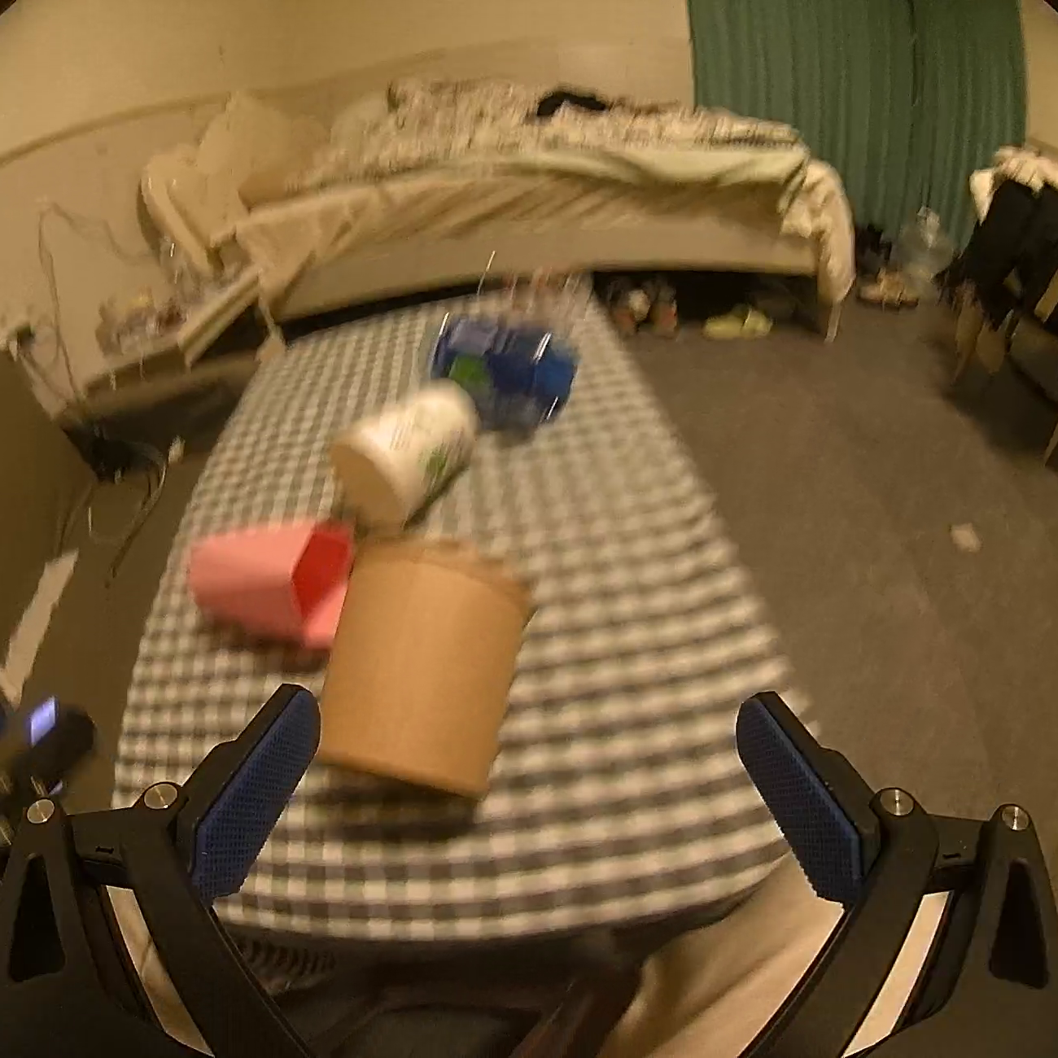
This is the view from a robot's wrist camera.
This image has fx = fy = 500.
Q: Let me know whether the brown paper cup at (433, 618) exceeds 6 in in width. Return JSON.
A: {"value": false}
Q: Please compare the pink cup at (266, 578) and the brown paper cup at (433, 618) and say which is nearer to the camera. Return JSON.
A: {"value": "brown paper cup"}
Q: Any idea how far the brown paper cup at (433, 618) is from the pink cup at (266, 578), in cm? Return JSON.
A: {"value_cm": 10.8}
